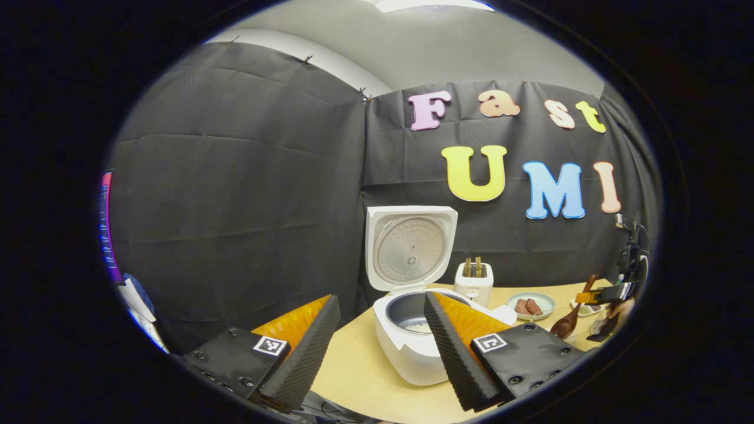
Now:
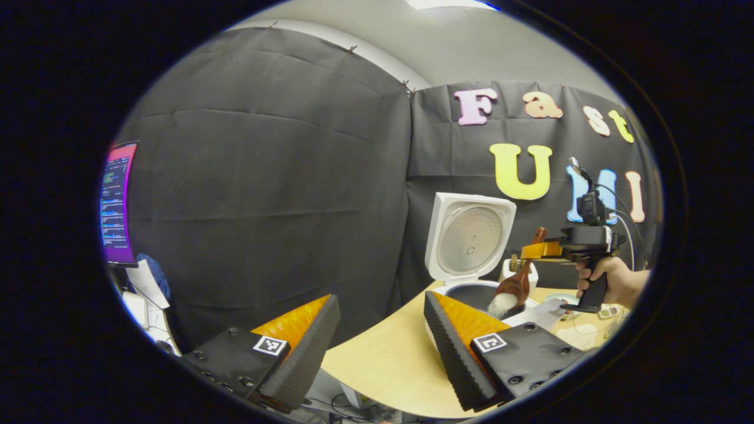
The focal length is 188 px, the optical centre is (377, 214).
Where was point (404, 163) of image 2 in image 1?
[358, 173]
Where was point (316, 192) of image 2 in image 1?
[267, 209]
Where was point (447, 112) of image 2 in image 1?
[401, 118]
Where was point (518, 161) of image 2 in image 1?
[470, 163]
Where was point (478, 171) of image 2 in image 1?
[430, 176]
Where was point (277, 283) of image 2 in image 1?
[241, 298]
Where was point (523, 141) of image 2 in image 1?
[476, 142]
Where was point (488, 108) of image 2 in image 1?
[441, 111]
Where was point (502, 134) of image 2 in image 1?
[454, 137]
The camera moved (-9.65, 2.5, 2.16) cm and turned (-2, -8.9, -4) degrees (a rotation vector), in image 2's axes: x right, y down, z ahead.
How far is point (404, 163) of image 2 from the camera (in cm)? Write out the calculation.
Match in image 1: (358, 173)
Lens distortion: too large to triangulate
Estimated depth ≈ 121.8 cm
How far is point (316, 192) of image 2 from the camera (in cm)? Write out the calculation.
Match in image 1: (267, 209)
Lens distortion: too large to triangulate
Estimated depth ≈ 75.3 cm
